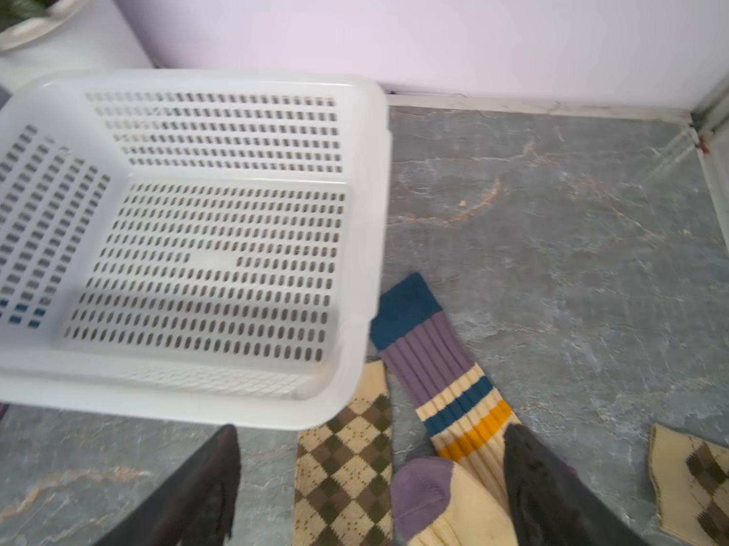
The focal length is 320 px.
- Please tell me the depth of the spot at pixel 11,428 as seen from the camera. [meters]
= 0.298
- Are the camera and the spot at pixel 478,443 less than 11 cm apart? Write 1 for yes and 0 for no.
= 0
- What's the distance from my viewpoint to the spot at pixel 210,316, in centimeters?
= 31.5
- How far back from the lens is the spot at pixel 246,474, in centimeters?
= 27.3
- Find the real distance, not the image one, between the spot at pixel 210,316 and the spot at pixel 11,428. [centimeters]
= 19.0
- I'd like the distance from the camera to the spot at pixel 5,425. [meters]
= 0.300
